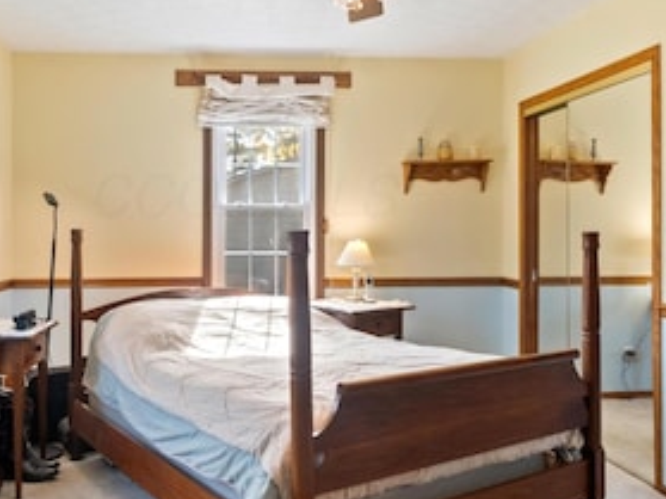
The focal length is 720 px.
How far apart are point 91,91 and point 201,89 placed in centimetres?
73

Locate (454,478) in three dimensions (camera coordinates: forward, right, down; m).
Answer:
(2.47, 0.38, 0.73)

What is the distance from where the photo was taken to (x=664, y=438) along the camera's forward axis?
3.56m

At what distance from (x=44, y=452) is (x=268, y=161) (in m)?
2.32

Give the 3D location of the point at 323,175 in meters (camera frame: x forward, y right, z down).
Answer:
(4.90, -0.09, -0.51)

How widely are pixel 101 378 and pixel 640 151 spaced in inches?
155

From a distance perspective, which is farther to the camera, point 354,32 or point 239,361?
point 354,32

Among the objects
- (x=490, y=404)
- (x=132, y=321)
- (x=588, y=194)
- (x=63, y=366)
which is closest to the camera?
(x=490, y=404)

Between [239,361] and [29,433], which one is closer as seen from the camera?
[239,361]

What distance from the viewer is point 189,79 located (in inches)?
184

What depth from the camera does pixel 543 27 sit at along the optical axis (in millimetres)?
4373

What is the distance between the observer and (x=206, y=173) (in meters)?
4.74

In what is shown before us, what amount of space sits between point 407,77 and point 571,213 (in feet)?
4.89

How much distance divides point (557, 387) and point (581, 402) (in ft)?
0.54

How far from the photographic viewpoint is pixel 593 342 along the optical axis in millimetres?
2899

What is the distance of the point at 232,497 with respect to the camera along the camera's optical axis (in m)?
2.35

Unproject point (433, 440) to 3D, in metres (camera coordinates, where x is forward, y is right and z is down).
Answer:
(2.35, 0.30, 0.58)

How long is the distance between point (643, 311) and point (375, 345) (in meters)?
3.01

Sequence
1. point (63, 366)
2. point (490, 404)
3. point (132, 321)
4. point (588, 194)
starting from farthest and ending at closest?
1. point (588, 194)
2. point (63, 366)
3. point (132, 321)
4. point (490, 404)

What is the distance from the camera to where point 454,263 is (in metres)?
5.15

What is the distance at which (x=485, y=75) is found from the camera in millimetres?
5092

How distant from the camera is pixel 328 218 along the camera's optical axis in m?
4.92

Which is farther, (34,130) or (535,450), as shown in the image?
(34,130)
